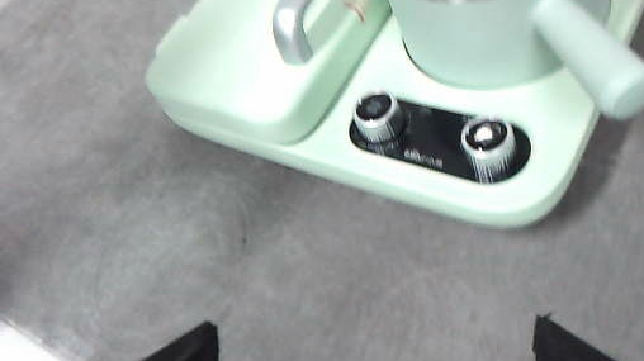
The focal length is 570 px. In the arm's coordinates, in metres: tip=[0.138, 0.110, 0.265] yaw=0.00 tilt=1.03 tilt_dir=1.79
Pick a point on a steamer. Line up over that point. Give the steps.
Steamer: at (492, 33)
Going straight down, the gripper lands: below the picture
Gap right in the picture ≈ 0.029 m
Gap up in the picture ≈ 0.246 m
Picture right, in the arm's axes = (cos(yaw), sin(yaw)) = (cos(0.00), sin(0.00)) = (1.000, 0.000)
Picture up, in the arm's axes = (-sin(yaw), cos(yaw)) = (0.000, 1.000)
Move = gap right * picture right + gap up * picture up = 0.029 * (1.000, 0.000) + 0.246 * (0.000, 1.000) = (0.029, 0.246) m
New position = tip + move = (0.138, 0.110) + (0.029, 0.246) = (0.167, 0.356) m
Length of the move = sqrt(0.029^2 + 0.246^2) = 0.248 m
Lined up already (within 0.02 m)? 0.248 >= 0.02, so no
